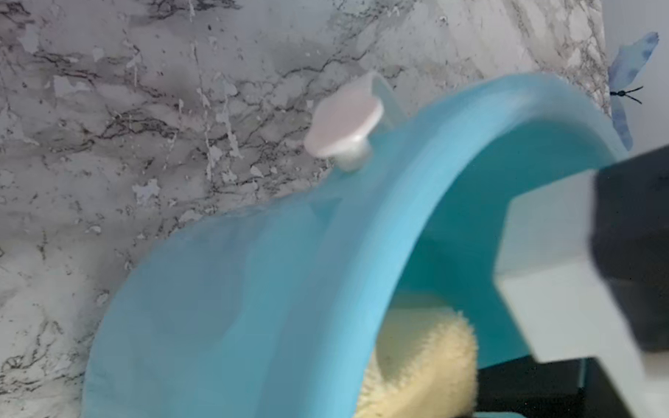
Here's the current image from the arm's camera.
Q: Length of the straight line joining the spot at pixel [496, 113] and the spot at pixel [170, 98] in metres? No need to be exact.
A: 0.20
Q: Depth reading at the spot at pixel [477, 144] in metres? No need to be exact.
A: 0.10
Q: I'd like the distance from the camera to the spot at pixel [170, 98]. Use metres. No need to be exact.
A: 0.27
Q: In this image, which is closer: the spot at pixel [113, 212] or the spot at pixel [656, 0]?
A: spot at pixel [113, 212]
